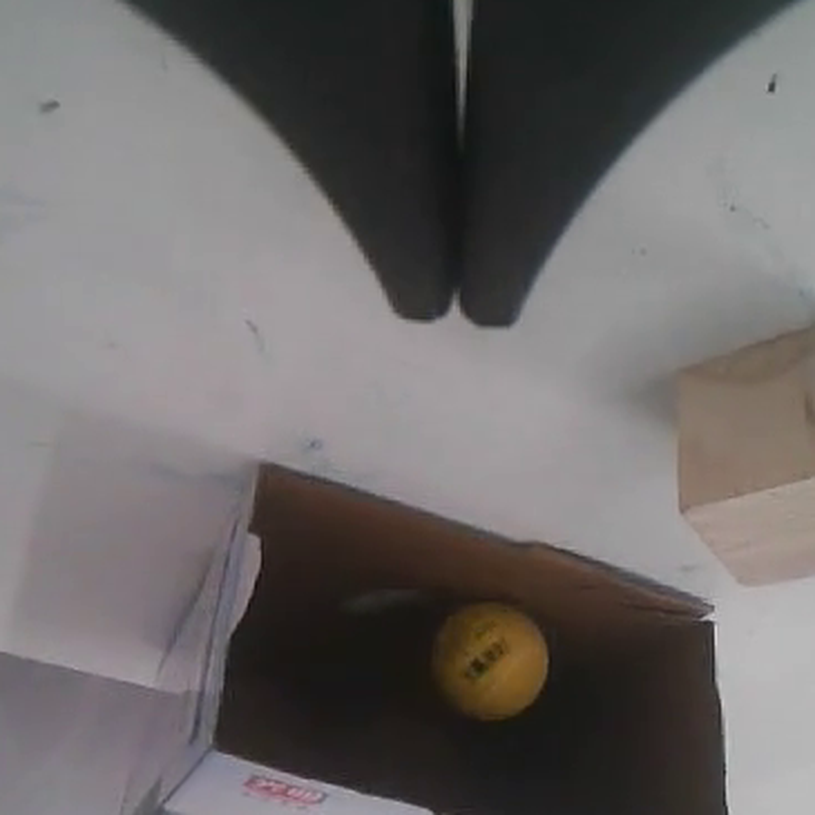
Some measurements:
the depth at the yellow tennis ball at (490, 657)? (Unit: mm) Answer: Roughly 522 mm
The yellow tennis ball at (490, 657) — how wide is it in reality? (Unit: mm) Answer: Roughly 57 mm
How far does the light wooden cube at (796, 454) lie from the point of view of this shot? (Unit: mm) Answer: Roughly 353 mm
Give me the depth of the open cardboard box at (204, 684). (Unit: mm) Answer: Roughly 444 mm
